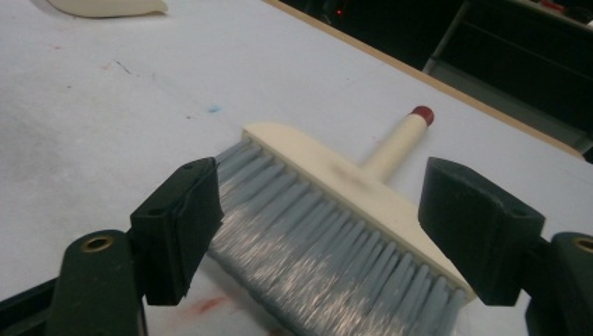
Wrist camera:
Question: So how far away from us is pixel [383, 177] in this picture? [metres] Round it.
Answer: roughly 0.21 m

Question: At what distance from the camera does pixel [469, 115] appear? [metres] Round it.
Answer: roughly 0.36 m

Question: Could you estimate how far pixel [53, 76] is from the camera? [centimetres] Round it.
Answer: roughly 22 cm

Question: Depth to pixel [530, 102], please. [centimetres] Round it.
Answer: roughly 139 cm

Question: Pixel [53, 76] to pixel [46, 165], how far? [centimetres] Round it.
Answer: roughly 9 cm

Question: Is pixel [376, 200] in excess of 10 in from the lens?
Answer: no

